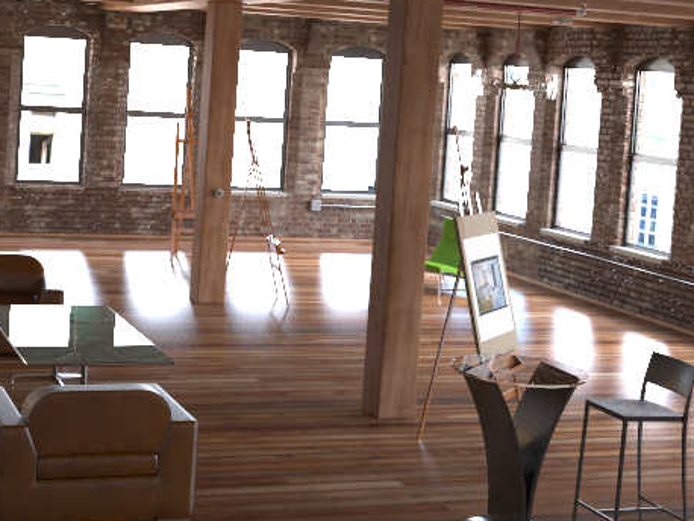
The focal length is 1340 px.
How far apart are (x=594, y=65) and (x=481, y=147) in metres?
2.56

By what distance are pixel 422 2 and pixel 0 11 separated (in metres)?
9.16

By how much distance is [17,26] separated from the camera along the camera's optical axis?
56.4ft

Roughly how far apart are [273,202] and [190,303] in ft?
18.3

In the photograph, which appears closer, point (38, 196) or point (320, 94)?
point (38, 196)

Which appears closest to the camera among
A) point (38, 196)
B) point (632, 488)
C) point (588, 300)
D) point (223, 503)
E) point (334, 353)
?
point (223, 503)

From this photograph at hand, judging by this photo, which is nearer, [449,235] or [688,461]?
[688,461]

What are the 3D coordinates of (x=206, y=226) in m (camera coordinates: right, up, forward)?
(-1.43, 0.35, 13.62)

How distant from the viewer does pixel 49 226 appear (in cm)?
1783

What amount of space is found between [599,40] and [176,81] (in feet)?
20.0

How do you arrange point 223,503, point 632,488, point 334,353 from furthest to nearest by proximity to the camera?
point 334,353
point 632,488
point 223,503

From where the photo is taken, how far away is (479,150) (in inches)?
715

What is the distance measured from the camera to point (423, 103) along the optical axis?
9.49 metres

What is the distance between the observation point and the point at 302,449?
882 centimetres

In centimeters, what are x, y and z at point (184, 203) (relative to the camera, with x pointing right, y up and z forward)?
(-226, 79, 1853)

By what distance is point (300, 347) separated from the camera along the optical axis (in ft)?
39.2

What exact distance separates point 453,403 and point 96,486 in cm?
401

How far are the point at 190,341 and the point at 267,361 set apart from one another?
35.2 inches

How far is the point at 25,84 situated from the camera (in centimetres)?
1758

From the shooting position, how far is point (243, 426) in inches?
364

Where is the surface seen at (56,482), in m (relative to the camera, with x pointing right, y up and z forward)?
(-1.48, -1.13, 6.87)

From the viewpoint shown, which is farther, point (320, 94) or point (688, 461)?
point (320, 94)

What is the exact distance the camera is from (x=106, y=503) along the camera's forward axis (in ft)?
22.9
